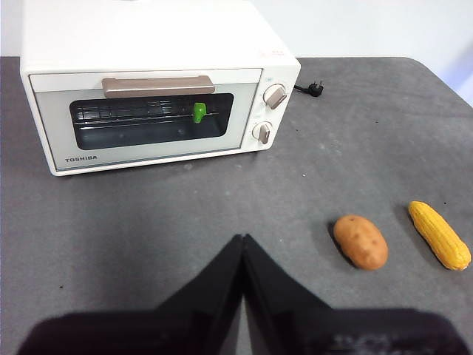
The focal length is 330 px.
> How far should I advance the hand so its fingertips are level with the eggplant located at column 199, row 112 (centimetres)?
40 centimetres along the approach axis.
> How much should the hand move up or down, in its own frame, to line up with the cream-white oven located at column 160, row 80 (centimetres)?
It's 4 centimetres up.
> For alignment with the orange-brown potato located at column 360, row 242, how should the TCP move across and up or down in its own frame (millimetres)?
You'd move 174 millimetres right and 192 millimetres down.
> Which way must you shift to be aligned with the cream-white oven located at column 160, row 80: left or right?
The cream-white oven located at column 160, row 80? left.
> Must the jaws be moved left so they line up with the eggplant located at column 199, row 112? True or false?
True.
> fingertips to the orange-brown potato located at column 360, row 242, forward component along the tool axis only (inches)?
Approximately 13 inches.
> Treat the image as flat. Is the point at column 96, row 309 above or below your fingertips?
The point at column 96, row 309 appears below the fingertips in the image.
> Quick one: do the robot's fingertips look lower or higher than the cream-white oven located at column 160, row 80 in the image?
In the image, the robot's fingertips appear lower than the cream-white oven located at column 160, row 80.
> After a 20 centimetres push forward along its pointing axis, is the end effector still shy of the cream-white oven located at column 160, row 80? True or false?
True.
